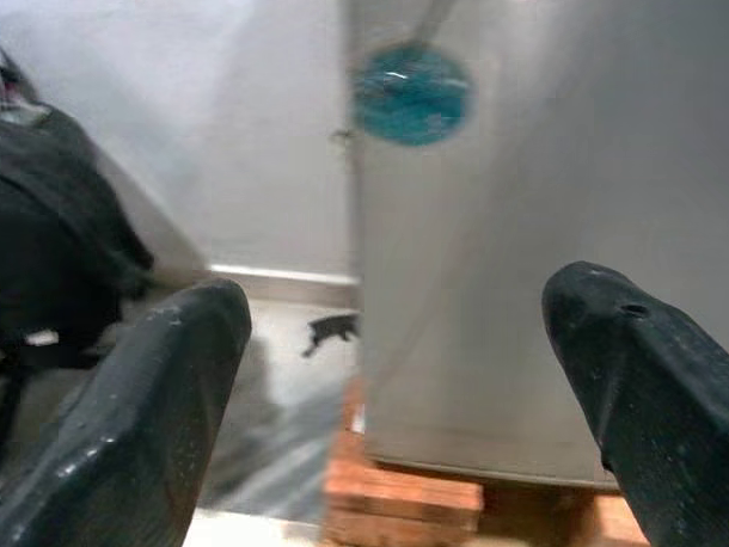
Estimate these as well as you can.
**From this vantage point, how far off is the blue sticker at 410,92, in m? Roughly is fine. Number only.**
0.32

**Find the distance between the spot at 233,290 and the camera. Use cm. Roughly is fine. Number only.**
10

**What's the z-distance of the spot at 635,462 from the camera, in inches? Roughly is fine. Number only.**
3

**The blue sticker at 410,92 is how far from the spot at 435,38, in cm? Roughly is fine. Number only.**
4

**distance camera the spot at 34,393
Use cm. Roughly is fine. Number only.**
89

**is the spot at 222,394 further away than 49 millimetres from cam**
yes

